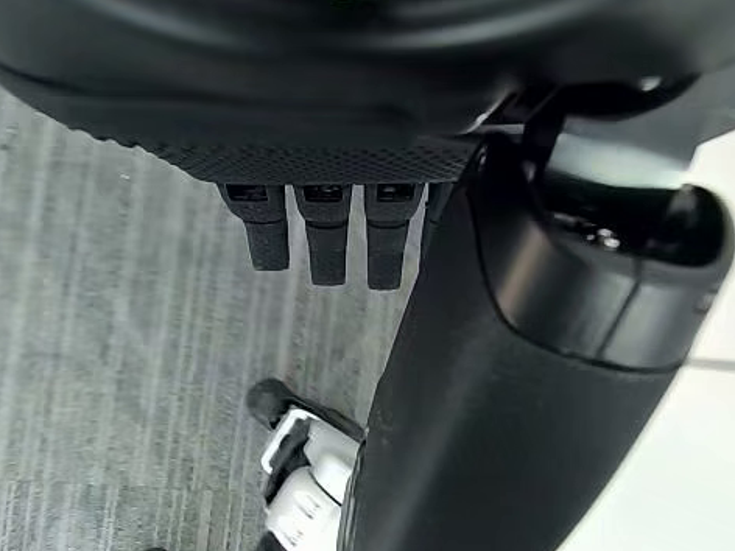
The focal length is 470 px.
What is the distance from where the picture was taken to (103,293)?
59.1 centimetres

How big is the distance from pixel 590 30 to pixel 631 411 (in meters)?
0.049

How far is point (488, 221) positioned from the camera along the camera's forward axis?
0.201ft

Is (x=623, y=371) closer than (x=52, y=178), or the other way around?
(x=623, y=371)

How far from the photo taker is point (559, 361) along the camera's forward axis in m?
0.061

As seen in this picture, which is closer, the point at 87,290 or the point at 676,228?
the point at 676,228

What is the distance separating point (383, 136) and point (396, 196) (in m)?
0.058

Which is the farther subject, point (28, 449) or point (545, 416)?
point (28, 449)

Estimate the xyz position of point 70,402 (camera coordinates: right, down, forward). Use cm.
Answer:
(-37.0, 15.8, 59.5)

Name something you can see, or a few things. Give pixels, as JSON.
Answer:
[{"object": "grey floor", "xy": [16, 341]}]

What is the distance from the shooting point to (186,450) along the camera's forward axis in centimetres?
62.0

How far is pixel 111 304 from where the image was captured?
593 mm

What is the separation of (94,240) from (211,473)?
1.096 feet

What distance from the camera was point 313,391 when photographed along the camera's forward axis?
2.083ft

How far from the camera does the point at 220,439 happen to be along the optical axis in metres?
0.626

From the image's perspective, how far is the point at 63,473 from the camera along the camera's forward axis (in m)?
0.599

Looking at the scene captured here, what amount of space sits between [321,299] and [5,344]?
387 millimetres

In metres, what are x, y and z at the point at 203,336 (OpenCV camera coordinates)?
(-0.212, 0.079, 0.611)
